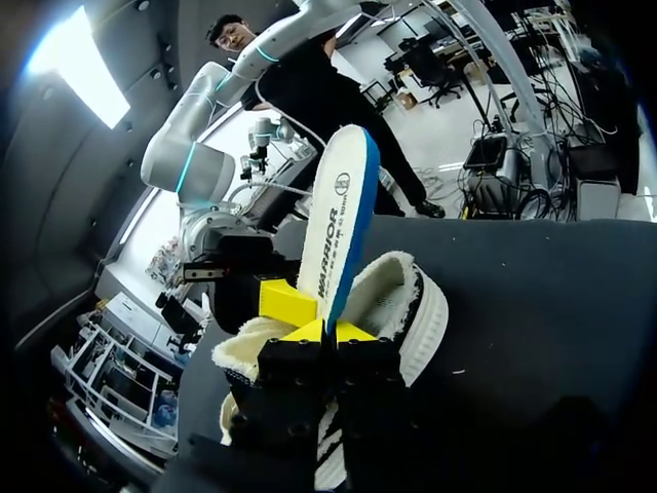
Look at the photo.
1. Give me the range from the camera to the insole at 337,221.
4.2 inches
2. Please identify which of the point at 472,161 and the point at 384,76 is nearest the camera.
The point at 472,161
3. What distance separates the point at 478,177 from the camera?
30.2 inches
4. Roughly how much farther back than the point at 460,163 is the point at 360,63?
101.9 inches
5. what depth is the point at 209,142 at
148.6 inches
